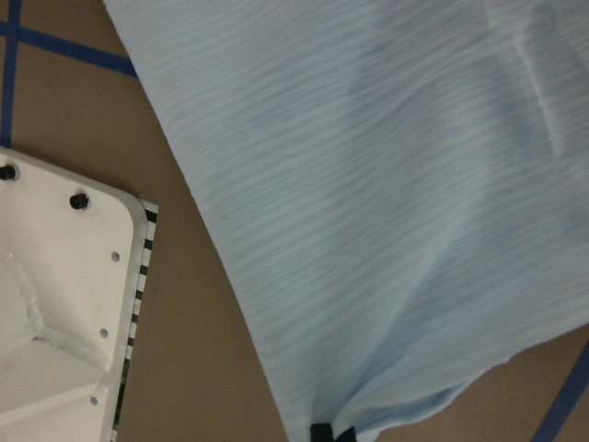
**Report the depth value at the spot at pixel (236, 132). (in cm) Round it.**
I'd say 22 centimeters.

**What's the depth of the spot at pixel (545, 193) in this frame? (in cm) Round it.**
Somewhere near 20 centimeters.

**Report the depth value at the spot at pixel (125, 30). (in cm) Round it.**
Somewhere near 23 centimeters.

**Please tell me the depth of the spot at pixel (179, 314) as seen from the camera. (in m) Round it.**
Roughly 0.28 meters.

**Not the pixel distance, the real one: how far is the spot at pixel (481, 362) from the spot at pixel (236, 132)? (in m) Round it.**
approx 0.16 meters

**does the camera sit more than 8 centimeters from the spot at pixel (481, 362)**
yes

